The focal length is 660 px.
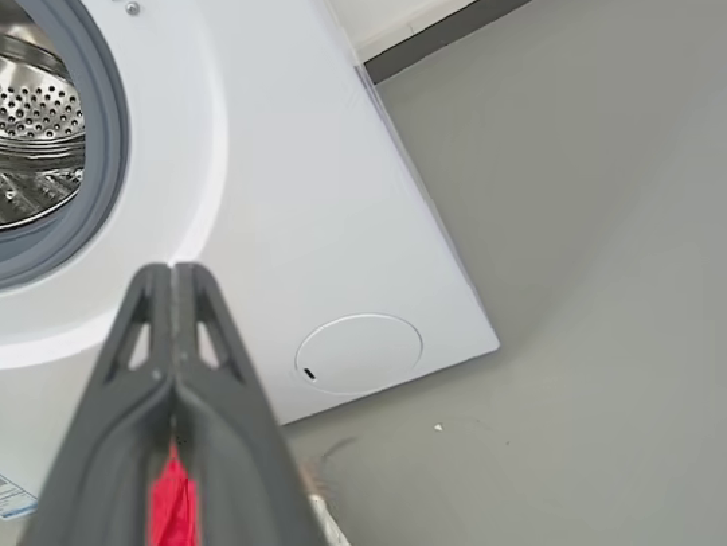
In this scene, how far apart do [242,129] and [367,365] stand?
0.923 feet

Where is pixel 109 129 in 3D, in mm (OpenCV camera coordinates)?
(-181, -105, 457)

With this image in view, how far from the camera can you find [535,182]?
84.1cm

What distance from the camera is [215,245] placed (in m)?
0.521

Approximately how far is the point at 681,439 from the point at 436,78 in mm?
640

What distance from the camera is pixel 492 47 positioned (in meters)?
1.055

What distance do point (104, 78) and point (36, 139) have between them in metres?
0.479

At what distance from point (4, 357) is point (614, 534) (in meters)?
0.523

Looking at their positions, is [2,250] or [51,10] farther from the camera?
[2,250]

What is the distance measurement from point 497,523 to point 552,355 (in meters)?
0.166

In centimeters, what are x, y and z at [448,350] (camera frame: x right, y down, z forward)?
(7.2, 7.0, 66.1)

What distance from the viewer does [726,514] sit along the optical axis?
21.83 inches

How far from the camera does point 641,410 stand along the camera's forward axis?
0.624 m

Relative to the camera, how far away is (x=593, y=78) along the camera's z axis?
91.9 cm

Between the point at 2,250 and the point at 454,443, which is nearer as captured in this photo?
the point at 2,250

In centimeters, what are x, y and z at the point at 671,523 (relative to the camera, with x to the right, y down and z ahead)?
(21.3, 17.9, 56.1)

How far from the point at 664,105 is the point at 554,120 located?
0.368 feet

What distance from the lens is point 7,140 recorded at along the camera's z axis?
81.8 centimetres

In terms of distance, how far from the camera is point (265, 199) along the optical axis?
19.77 inches

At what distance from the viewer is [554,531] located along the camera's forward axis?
58.4cm

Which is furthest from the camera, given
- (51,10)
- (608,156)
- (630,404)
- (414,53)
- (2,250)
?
(414,53)

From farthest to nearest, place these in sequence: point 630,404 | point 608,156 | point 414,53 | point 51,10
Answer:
point 414,53 > point 608,156 > point 630,404 > point 51,10
